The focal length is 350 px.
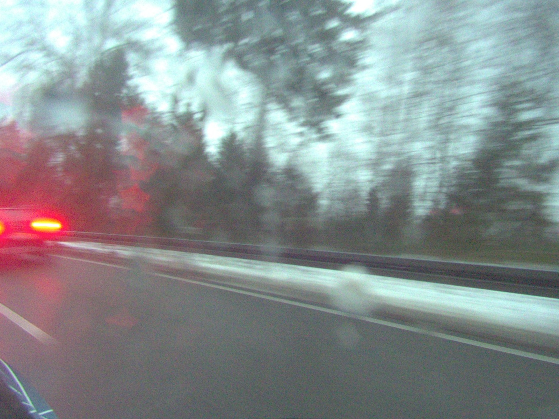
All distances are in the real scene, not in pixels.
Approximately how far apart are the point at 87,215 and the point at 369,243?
1915 centimetres

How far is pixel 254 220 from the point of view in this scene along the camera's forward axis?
12460mm

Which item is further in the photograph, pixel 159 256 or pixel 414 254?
pixel 159 256

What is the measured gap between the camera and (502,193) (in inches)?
932

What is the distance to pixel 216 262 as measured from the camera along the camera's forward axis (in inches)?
421

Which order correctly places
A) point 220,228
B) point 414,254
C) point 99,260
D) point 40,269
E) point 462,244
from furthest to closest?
point 220,228
point 99,260
point 40,269
point 414,254
point 462,244

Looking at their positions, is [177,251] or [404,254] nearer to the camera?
[404,254]

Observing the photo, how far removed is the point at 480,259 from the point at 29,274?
10.6 m

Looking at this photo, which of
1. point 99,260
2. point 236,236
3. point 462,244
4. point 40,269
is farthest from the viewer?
point 236,236

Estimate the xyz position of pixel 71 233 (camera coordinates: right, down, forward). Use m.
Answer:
(-5.15, 0.58, 8.87)

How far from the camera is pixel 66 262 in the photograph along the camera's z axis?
28.2 feet

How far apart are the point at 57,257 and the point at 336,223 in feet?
24.2

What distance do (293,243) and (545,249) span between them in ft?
19.9

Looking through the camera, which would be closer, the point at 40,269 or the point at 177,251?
the point at 177,251

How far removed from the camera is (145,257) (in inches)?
456

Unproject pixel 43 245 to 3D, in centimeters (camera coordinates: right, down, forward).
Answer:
(-541, 81, 824)

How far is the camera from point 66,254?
8595mm

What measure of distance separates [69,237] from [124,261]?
1713 mm

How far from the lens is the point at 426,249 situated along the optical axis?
813 cm

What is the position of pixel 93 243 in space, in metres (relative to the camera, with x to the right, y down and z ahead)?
(-6.10, 1.09, 11.72)

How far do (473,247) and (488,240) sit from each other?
14.8 inches

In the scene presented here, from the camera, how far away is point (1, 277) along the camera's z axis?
807 cm

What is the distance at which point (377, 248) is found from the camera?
9118mm
